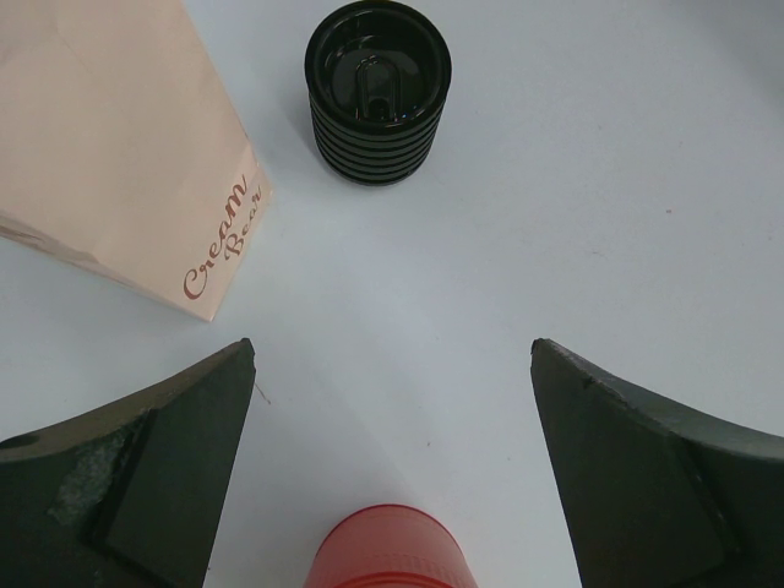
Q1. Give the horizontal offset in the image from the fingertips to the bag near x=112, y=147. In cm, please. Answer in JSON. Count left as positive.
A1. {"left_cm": 11.0}

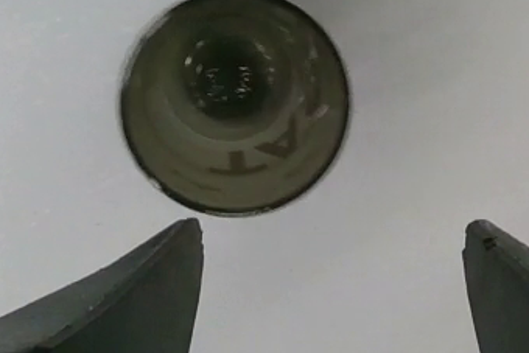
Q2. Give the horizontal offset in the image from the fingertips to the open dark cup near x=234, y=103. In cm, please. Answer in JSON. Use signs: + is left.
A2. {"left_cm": 5.3}

